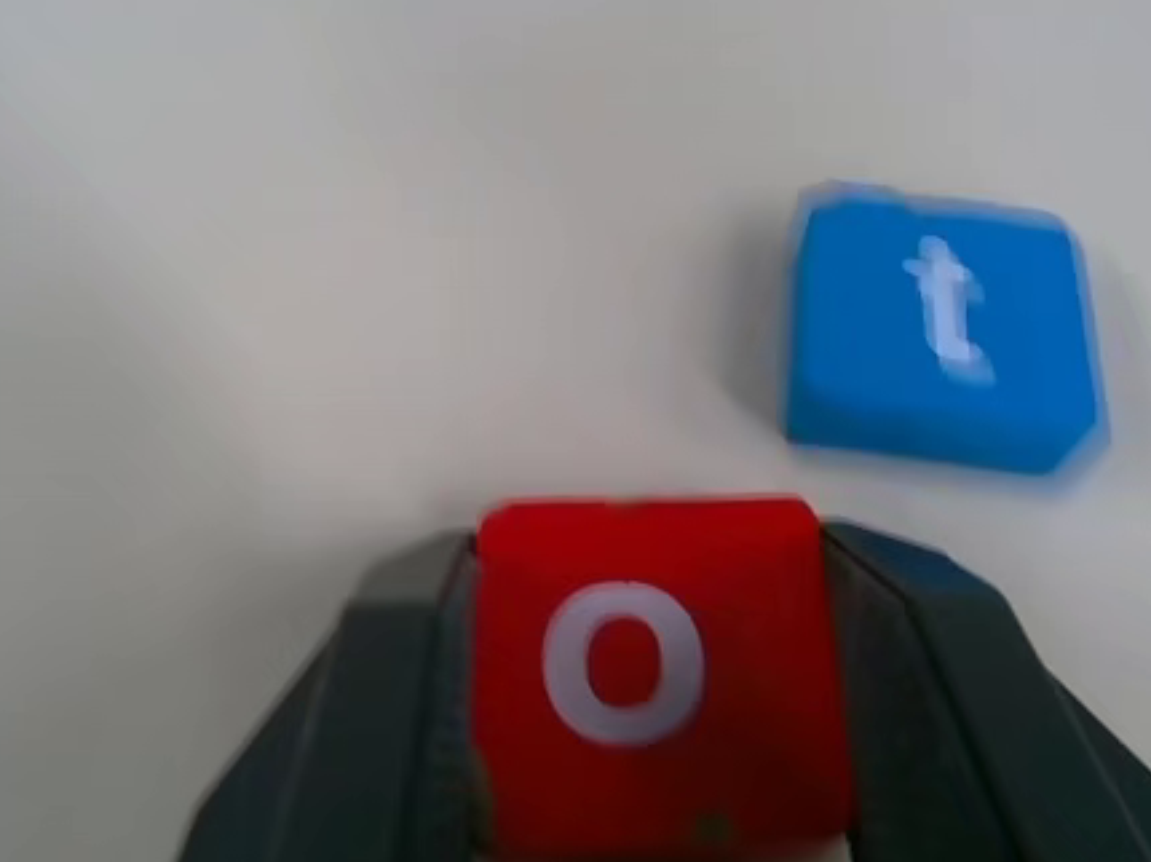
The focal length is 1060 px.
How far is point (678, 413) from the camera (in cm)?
12.0
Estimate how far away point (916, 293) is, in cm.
11.4
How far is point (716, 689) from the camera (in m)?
0.091
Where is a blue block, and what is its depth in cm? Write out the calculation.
Pixel: (940, 346)
Opposite edges: (792, 310), (1092, 350)
Size in the image = √((1092 - 792)² + (350 - 310)²) = 303 px
Physical size ≈ 3.2 cm
Depth = focal length · physical size / size in the image = 1060 · 3.2 / 303 = 11.2 cm
